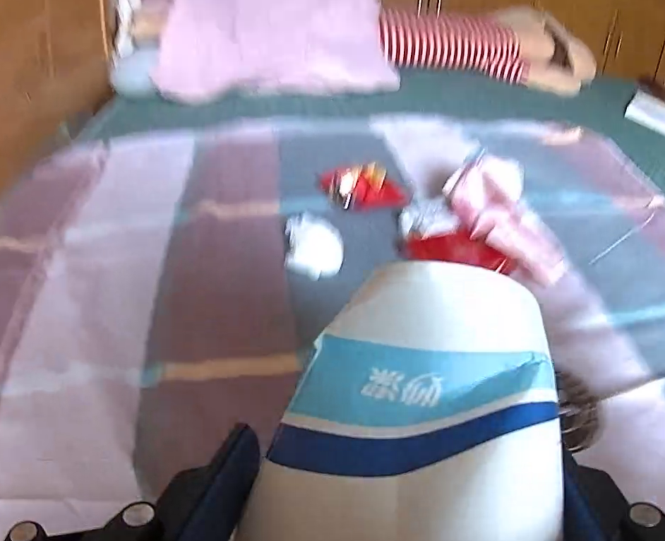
Figure out whether the surface at column 587, row 46 or the surface at column 536, row 536 is nearer the camera. Reply in plain English.

The surface at column 536, row 536, by the look of it.

Given the paper cup seen at column 423, row 429 and the surface at column 519, row 17, return the one closer to the camera. Tell me briefly.

That's the paper cup seen at column 423, row 429.

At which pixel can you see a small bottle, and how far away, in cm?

This image doesn't seem to have a small bottle in it.

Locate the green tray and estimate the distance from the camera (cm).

I don't see any green tray in this image.

